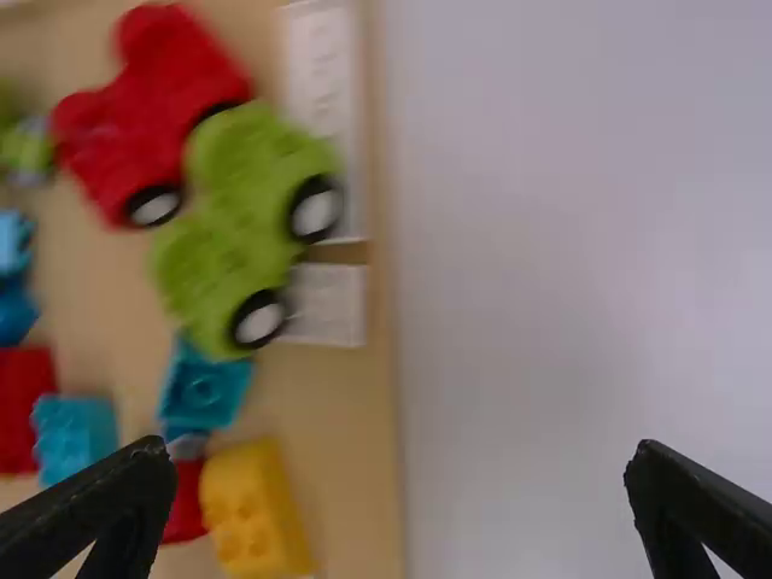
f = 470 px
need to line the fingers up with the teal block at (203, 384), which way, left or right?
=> Left.
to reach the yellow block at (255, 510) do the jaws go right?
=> No.
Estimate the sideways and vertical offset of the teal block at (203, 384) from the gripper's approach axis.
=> 8 cm left, 5 cm down.
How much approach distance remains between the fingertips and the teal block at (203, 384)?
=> 10 cm.
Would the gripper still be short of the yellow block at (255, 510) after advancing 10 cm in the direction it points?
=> No.
